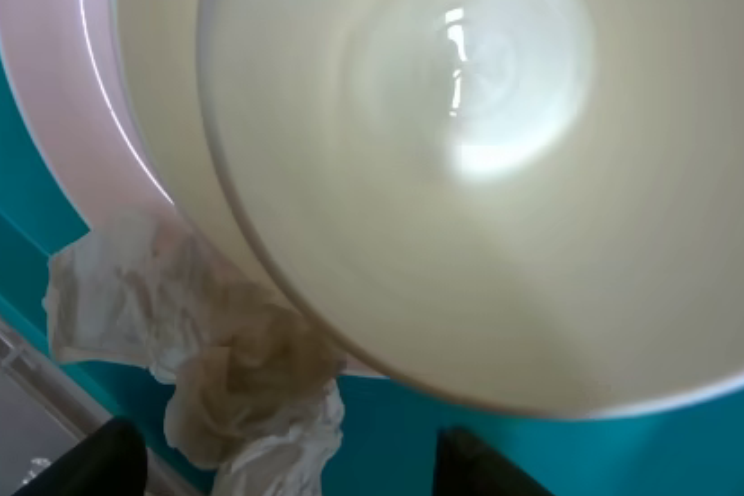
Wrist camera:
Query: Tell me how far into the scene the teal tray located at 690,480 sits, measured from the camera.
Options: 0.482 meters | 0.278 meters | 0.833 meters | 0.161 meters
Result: 0.161 meters
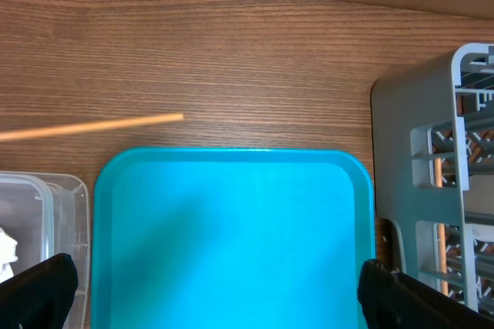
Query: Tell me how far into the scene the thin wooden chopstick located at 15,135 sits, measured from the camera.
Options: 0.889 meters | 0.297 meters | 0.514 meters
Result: 0.297 meters
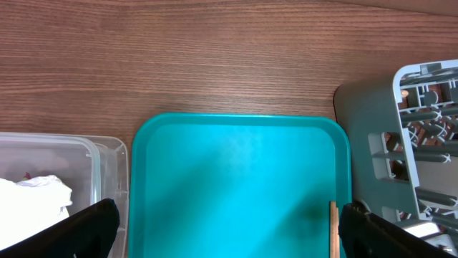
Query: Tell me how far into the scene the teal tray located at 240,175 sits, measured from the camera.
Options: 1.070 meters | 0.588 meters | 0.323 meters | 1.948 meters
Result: 0.323 meters
